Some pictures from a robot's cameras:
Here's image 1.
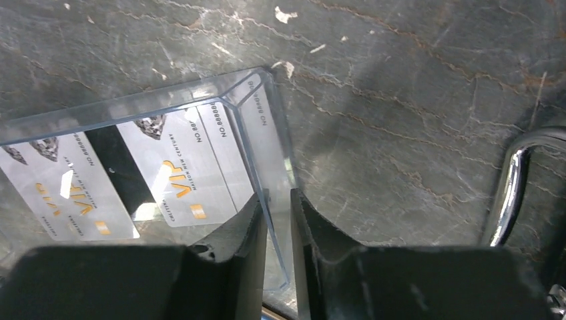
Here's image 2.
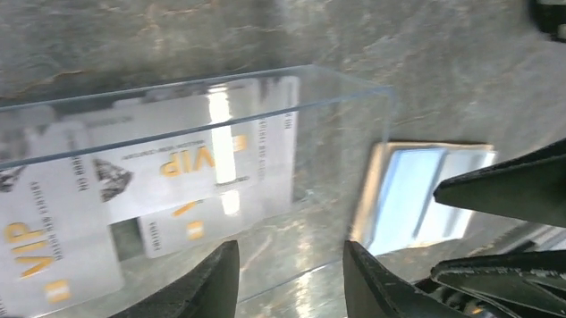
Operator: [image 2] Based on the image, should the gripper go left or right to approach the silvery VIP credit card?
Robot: left
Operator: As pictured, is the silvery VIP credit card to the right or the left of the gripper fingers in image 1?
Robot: left
